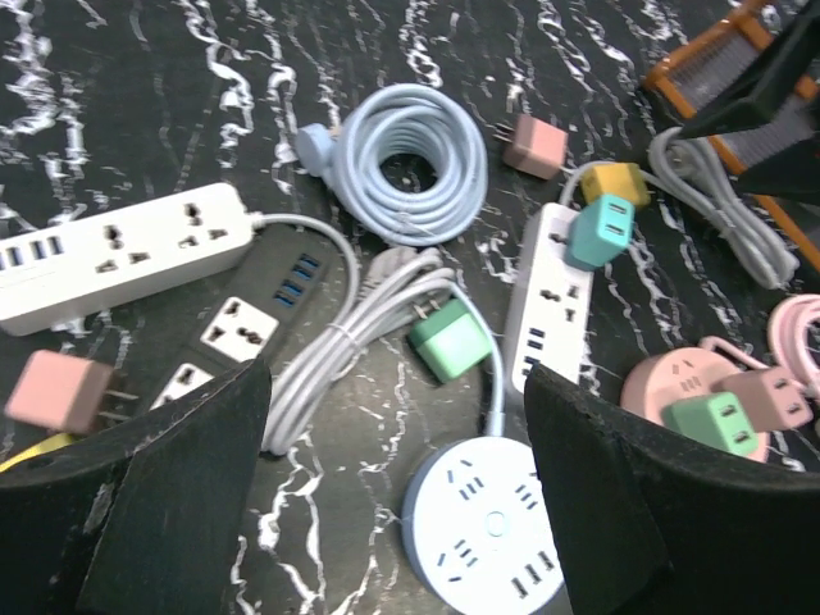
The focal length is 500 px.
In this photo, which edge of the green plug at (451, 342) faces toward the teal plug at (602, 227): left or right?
Right
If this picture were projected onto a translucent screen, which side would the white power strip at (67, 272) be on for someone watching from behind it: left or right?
Right
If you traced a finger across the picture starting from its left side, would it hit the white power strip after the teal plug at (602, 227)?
No
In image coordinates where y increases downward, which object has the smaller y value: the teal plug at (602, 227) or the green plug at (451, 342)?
The teal plug
